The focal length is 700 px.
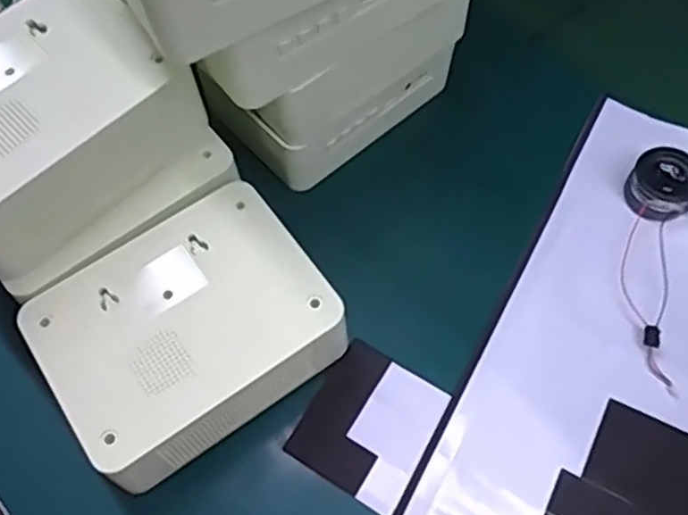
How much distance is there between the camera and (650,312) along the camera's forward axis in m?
0.394

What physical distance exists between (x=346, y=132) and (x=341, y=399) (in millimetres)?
160

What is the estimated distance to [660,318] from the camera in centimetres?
39.2

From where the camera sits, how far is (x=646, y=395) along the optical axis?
0.379 metres

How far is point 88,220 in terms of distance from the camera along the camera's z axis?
364mm

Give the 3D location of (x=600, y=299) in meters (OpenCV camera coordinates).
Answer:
(0.146, 0.024, 0.401)

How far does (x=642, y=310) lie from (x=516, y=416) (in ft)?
0.313

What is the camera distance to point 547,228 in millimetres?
425

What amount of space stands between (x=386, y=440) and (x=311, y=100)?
0.613 ft

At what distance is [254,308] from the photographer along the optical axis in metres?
0.346

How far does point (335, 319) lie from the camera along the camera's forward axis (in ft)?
1.134

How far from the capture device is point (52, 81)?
35.3cm

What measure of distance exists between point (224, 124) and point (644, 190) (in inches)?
10.03

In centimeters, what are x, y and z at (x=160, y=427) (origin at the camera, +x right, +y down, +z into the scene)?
(-8.4, 7.8, 31.8)

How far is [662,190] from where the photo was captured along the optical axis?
1.396ft

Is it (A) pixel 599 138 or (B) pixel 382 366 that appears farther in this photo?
(A) pixel 599 138

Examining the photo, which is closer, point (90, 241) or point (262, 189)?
point (90, 241)

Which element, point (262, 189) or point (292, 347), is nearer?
point (292, 347)

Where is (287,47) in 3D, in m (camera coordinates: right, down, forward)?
(-0.027, -0.100, 0.332)

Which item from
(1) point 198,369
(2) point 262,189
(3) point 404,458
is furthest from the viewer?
(2) point 262,189

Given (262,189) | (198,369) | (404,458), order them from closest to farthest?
1. (198,369)
2. (404,458)
3. (262,189)

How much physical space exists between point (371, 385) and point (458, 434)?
53 millimetres

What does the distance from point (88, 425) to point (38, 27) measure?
20.5 centimetres
